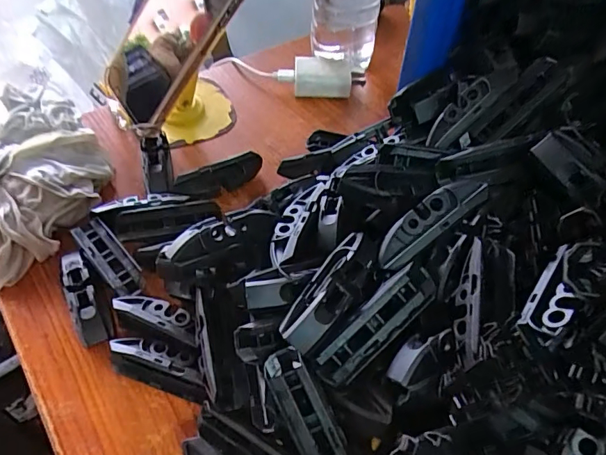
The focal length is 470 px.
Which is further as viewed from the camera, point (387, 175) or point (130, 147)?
point (130, 147)

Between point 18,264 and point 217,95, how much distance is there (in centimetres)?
22.8

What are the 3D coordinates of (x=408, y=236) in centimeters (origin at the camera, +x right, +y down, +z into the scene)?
(5.5, 0.5, 24.8)

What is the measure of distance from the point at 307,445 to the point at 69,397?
0.14m

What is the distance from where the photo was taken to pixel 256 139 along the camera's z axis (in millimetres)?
416

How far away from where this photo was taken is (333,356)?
9.06 inches

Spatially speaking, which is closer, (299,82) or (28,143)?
(28,143)

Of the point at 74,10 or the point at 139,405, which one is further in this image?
the point at 74,10

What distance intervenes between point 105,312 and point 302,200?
0.14 metres

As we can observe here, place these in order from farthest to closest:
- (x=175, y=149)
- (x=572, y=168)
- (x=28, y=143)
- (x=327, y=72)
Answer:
(x=327, y=72), (x=175, y=149), (x=28, y=143), (x=572, y=168)

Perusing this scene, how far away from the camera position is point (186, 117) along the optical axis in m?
0.42

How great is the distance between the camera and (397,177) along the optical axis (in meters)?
0.27

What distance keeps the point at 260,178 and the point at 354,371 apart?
0.651ft

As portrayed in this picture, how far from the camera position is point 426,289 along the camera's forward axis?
24.0cm

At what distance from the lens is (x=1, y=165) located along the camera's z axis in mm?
335

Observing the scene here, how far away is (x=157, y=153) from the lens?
1.227 feet

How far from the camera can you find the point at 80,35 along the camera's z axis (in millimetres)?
651

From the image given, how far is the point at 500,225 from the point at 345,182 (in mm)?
84

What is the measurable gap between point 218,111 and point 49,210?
0.561 feet

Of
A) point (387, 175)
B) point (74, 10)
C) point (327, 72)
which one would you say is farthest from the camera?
point (74, 10)

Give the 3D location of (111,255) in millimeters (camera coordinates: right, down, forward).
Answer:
(-128, 19, 317)

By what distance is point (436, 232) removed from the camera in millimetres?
245

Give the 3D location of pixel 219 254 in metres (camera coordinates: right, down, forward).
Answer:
(-0.048, 0.016, 0.270)
